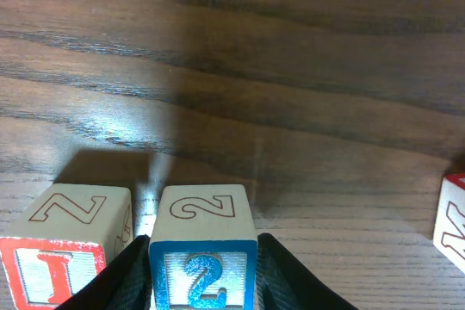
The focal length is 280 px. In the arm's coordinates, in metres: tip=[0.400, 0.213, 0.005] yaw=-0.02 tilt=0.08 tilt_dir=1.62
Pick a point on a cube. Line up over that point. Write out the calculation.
Cube: pixel (204, 235)
Spot straight below the gripper: (200, 256)
Error right in the picture ≈ 0.002 m
Error up in the picture ≈ 0.017 m
Picture right, in the arm's axes = (cos(yaw), sin(yaw)) = (cos(-0.02), sin(-0.02)) = (1.000, -0.020)
Picture up, in the arm's axes = (-sin(yaw), cos(yaw)) = (0.020, 1.000)
Move = error right × picture right + error up × picture up = 0.002 × (1.000, -0.020) + 0.017 × (0.020, 1.000) = (0.002, 0.017) m
Goal = tip + move = (0.400, 0.213) + (0.002, 0.017) = (0.402, 0.230) m
Length of the move = √(0.002² + 0.017²) = 0.017 m
Lined up to begin with (within 0.02 m)? 0.017 < 0.02, so yes
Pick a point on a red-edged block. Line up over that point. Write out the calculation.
Red-edged block: pixel (456, 225)
Spot straight below the gripper: (200, 256)
Error right in the picture ≈ 0.088 m
Error up in the picture ≈ 0.010 m
Picture right, in the arm's axes = (cos(yaw), sin(yaw)) = (cos(-0.02), sin(-0.02)) = (1.000, -0.020)
Picture up, in the arm's axes = (-sin(yaw), cos(yaw)) = (0.020, 1.000)
Move = error right × picture right + error up × picture up = 0.088 × (1.000, -0.020) + 0.010 × (0.020, 1.000) = (0.088, 0.008) m
Goal = tip + move = (0.400, 0.213) + (0.088, 0.008) = (0.488, 0.221) m
Length of the move = √(0.088² + 0.008²) = 0.088 m
Lined up to begin with (within 0.02 m)? 0.088 ≥ 0.02, so no
